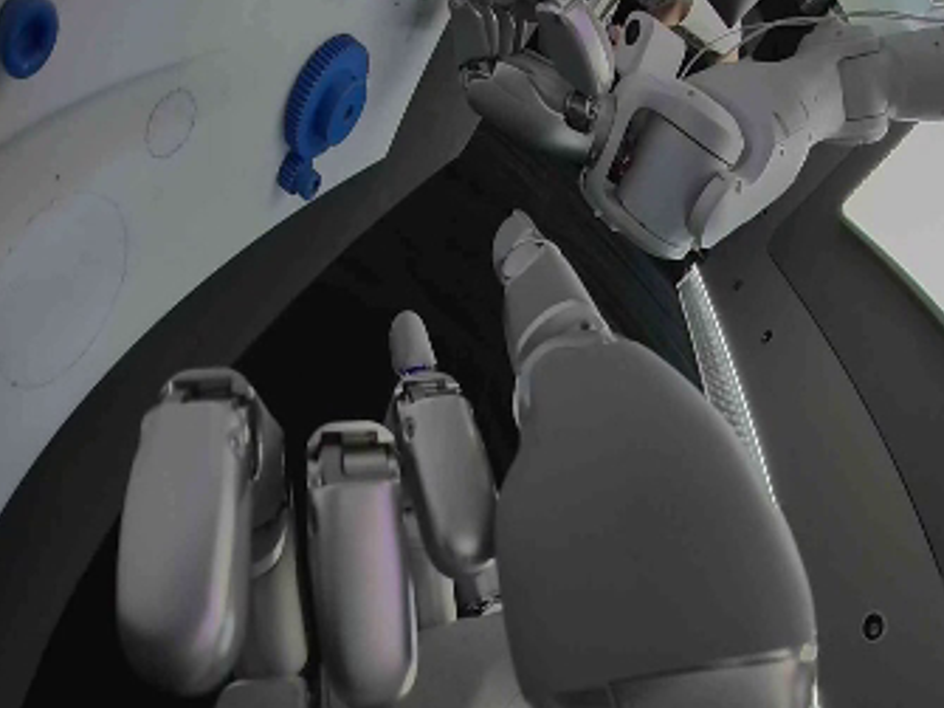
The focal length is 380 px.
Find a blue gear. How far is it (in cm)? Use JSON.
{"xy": [328, 94], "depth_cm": 16.6}
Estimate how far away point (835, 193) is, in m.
1.681
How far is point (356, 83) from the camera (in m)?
0.173
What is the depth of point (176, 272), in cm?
14.3
